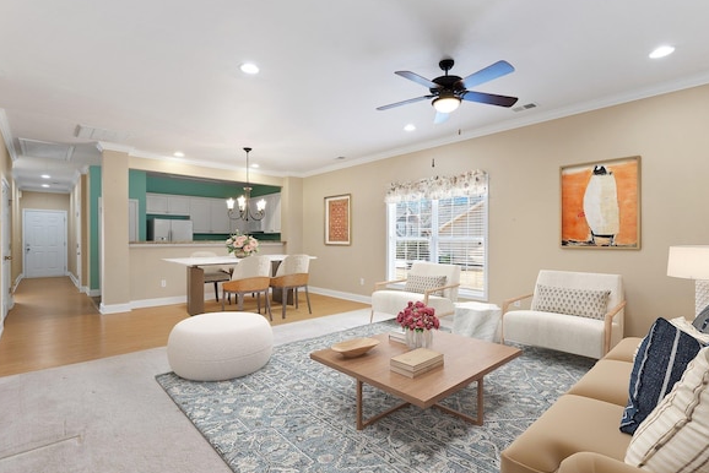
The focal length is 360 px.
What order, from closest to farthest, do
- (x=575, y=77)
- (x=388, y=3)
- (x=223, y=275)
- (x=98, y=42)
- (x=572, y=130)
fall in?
(x=388, y=3) → (x=98, y=42) → (x=575, y=77) → (x=572, y=130) → (x=223, y=275)

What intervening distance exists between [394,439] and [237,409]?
1.08 metres

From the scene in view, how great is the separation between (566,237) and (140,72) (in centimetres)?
453

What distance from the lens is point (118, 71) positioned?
3179 millimetres

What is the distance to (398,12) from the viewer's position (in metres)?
2.33

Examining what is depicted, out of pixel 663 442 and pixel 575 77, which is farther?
pixel 575 77

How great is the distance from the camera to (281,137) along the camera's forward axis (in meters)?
5.21

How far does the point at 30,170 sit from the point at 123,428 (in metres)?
7.84

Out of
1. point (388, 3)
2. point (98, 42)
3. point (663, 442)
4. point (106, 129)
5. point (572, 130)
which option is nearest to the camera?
point (663, 442)

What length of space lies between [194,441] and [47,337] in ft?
11.0

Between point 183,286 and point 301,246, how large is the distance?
243cm

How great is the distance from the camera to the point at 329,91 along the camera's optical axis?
11.7 ft

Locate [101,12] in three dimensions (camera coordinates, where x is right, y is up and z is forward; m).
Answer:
(-1.62, 1.43, 2.38)

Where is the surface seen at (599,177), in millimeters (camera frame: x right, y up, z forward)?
(2581, 625, 3769)

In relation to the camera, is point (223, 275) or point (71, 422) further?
point (223, 275)

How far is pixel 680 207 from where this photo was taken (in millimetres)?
3288

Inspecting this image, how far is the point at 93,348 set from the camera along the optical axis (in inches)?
149

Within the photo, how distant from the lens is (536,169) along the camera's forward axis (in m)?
4.25

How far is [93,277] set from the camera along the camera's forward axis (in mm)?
6991

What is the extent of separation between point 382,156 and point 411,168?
2.25 ft

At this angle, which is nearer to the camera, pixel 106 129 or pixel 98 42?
pixel 98 42

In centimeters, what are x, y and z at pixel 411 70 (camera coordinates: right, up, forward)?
(50, 143, 314)

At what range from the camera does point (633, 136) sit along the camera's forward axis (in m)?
3.57
